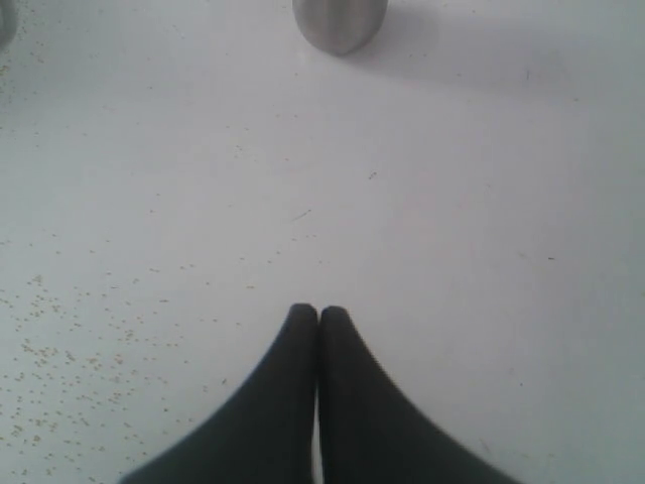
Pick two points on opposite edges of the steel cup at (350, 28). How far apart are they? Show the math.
Real size: about 6.3 cm
Endpoints: (299, 28), (379, 28)
Size in pixels = 379 - 299 = 80 px
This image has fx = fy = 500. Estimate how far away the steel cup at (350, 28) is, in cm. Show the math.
Distance = focal length * real size / size in pixels = 500 * 6.3 / 80 = 39.4 cm
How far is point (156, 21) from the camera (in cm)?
42.4
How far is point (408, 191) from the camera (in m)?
0.376
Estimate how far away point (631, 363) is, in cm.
33.6
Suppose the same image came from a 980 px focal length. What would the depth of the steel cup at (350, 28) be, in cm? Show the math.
Distance = focal length * real size / size in pixels = 980 * 6.3 / 80 = 77.2 cm
